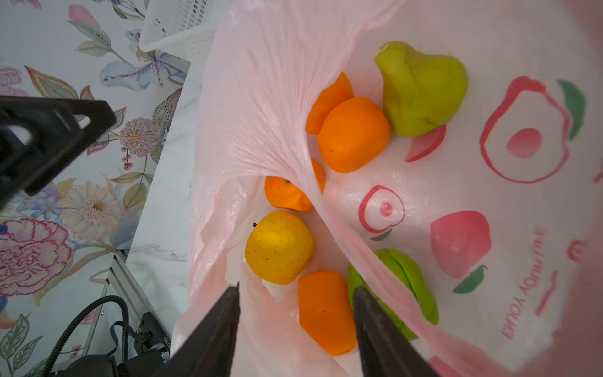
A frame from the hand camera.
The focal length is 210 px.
From the camera's view, can you rule out the red-outlined fruit motif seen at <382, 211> being to the right of the yellow fruit seen at <279, 249>?
=> no
After a quarter turn clockwise, is the yellow fruit seen at <279, 249> above or below the red-outlined fruit motif?
=> above
Sweeping a ruler's edge top-to-bottom across the picture, which object does it meet first, the green fruit seen at <426, 81> or the yellow fruit seen at <279, 249>?
=> the green fruit
